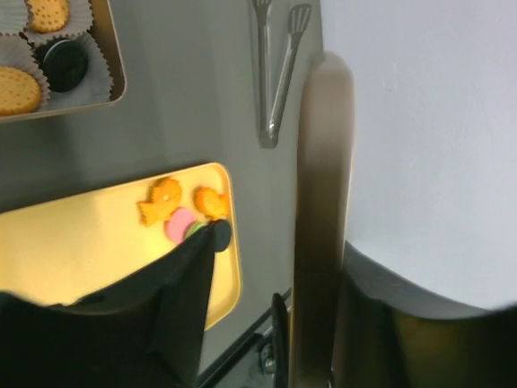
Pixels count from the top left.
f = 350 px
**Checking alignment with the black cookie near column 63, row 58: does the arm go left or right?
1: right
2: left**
2

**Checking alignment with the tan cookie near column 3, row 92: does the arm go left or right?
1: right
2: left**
2

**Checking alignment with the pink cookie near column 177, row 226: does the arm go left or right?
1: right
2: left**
2

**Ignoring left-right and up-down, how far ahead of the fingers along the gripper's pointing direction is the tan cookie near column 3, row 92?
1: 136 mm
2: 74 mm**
1

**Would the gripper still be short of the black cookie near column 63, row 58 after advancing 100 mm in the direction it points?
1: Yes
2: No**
1

